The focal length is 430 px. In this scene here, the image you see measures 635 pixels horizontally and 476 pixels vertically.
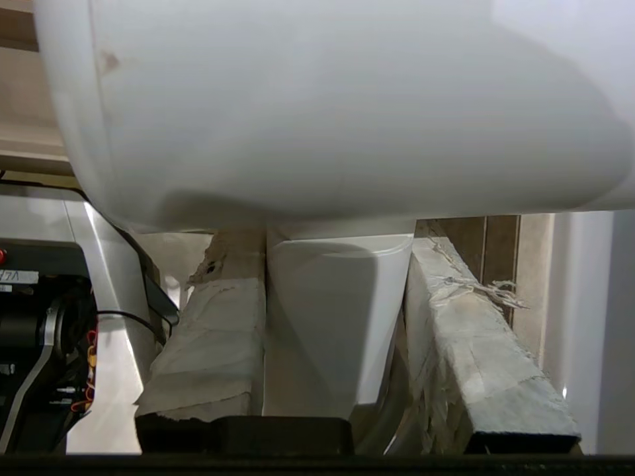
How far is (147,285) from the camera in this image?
718 millimetres

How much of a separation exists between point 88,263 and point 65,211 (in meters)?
0.088

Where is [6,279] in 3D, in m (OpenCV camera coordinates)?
(-0.482, 0.065, 0.627)

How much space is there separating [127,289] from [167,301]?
7.5cm

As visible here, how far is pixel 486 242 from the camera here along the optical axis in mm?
532

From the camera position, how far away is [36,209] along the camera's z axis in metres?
0.625

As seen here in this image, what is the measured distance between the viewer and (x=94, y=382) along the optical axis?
2.265 ft

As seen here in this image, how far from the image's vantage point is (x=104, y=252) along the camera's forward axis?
0.658m

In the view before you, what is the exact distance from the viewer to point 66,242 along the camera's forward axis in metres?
0.637

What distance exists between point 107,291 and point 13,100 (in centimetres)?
31.6

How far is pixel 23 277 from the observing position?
24.92 inches

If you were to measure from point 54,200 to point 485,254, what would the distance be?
630mm

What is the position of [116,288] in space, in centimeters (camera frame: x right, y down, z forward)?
(-33.2, 8.3, 67.9)

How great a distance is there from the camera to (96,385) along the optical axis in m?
0.689

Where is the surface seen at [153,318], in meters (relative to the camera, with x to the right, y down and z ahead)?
(-0.287, 0.141, 0.727)

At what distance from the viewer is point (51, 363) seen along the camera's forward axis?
690mm
